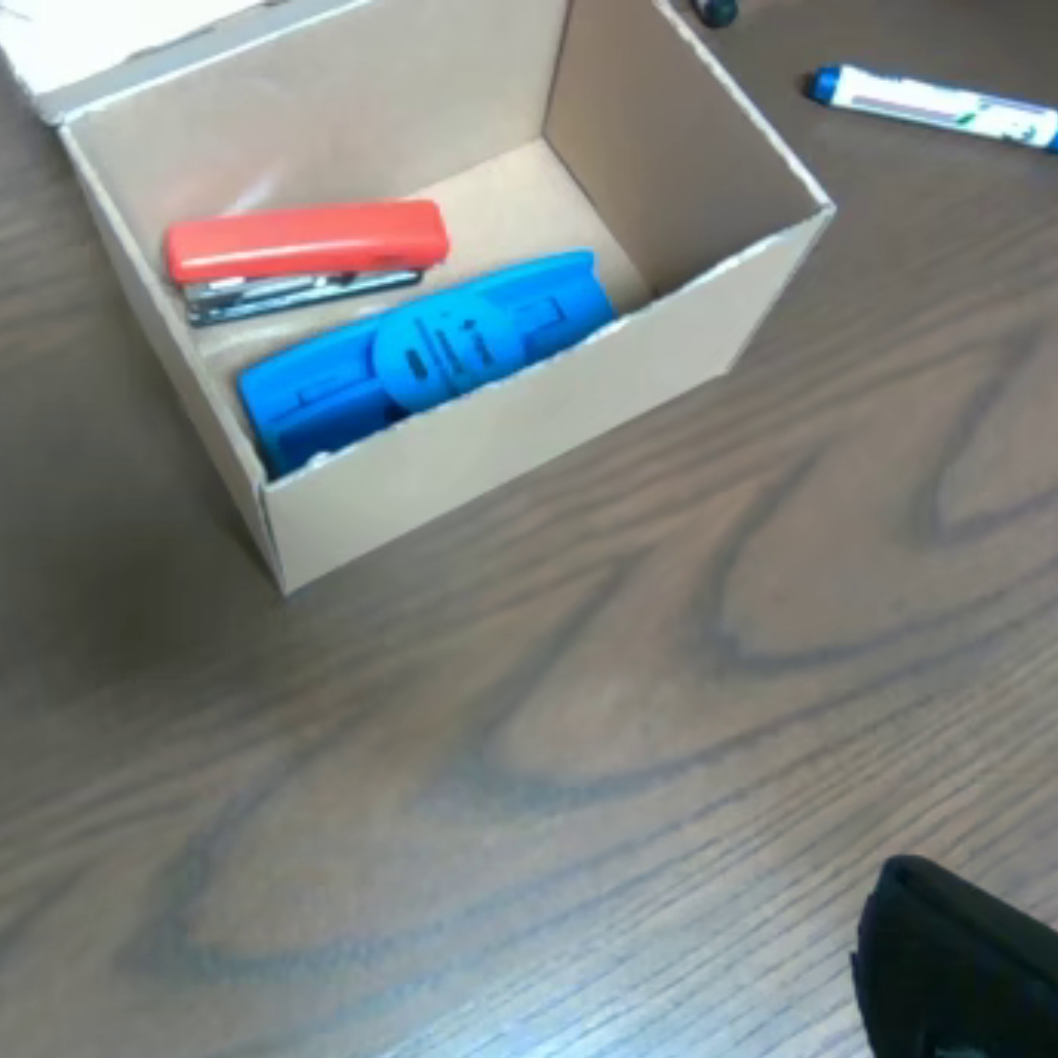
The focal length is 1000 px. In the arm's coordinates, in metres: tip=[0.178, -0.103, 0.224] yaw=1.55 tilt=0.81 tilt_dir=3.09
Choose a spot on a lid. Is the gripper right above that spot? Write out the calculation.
Lid: pixel (87, 47)
Going straight down, the gripper lands at: (363, 923)
Gap right in the picture ≈ -0.119 m
Gap up in the picture ≈ 0.337 m
Picture right, in the arm's axes = (cos(yaw), sin(yaw)) = (cos(1.55), sin(1.55)) = (0.021, 1.000)
Picture up, in the arm's axes = (-sin(yaw), cos(yaw)) = (-1.000, 0.021)
Move = gap right · picture right + gap up · picture up = -0.119 · (0.021, 1.000) + 0.337 · (-1.000, 0.021) = (-0.339, -0.112) m
New position = tip + move = (0.178, -0.103) + (-0.339, -0.112) = (-0.161, -0.215) m
Distance to move = √((-0.339)² + (-0.112)²) = 0.357 m
Lined up (within 0.02 m)? 0.357 ≥ 0.02, so no
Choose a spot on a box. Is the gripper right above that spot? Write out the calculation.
Box: pixel (552, 112)
Going straight down, the gripper lands at: (363, 923)
Gap right in the picture ≈ 0.071 m
Gap up in the picture ≈ 0.308 m
Picture right, in the arm's axes = (cos(yaw), sin(yaw)) = (cos(1.55), sin(1.55)) = (0.021, 1.000)
Picture up, in the arm's axes = (-sin(yaw), cos(yaw)) = (-1.000, 0.021)
Move = gap right · picture right + gap up · picture up = 0.071 · (0.021, 1.000) + 0.308 · (-1.000, 0.021) = (-0.307, 0.077) m
New position = tip + move = (0.178, -0.103) + (-0.307, 0.077) = (-0.129, -0.026) m
Distance to move = √((-0.307)² + 0.077²) = 0.317 m
Lined up (within 0.02 m)? 0.317 ≥ 0.02, so no
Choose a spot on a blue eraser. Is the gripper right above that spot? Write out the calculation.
Blue eraser: pixel (456, 339)
Going straight down, the gripper lands at: (363, 923)
Gap right in the picture ≈ 0.029 m
Gap up in the picture ≈ 0.194 m
Picture right, in the arm's axes = (cos(yaw), sin(yaw)) = (cos(1.55), sin(1.55)) = (0.021, 1.000)
Picture up, in the arm's axes = (-sin(yaw), cos(yaw)) = (-1.000, 0.021)
Move = gap right · picture right + gap up · picture up = 0.029 · (0.021, 1.000) + 0.194 · (-1.000, 0.021) = (-0.193, 0.033) m
New position = tip + move = (0.178, -0.103) + (-0.193, 0.033) = (-0.015, -0.070) m
Distance to move = √((-0.193)² + 0.033²) = 0.196 m
Lined up (within 0.02 m)? 0.196 ≥ 0.02, so no
